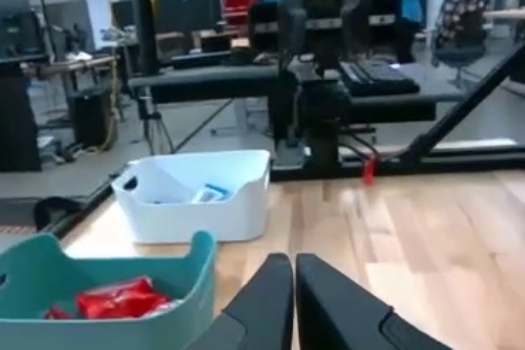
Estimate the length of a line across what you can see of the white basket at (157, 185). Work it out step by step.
Actual span ≈ 18.6 cm
Edge pixels: (117, 201), (267, 194)
Span in pixels = √((267 − 117)² + (201 − 194)²) = 150 px
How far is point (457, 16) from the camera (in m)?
4.87
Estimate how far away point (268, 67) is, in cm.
110.5
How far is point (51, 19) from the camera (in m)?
4.68
